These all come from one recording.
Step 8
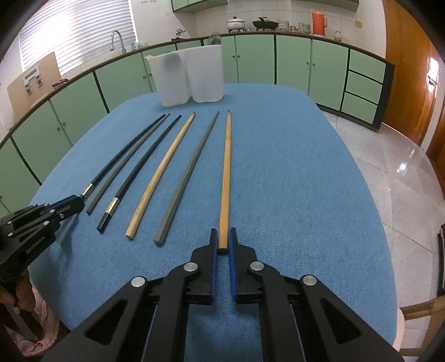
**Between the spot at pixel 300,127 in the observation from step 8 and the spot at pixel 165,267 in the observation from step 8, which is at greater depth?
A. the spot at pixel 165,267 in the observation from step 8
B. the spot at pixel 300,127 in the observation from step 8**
B

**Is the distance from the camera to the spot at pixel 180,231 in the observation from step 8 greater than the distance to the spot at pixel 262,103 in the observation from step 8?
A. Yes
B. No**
B

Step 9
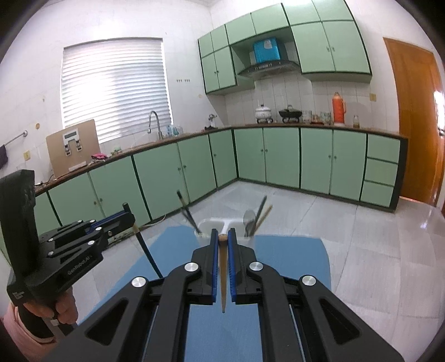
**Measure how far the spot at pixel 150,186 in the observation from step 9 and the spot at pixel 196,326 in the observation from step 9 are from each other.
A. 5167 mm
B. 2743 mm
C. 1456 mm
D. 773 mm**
C

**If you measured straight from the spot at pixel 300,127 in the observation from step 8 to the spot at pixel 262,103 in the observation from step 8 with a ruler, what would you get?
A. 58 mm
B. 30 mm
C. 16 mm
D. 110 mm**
D

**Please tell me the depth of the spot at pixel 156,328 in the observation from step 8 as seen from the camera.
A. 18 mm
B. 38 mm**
B

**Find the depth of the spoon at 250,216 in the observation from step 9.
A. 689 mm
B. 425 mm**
B

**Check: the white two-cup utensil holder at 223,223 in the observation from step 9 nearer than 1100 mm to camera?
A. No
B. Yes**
B

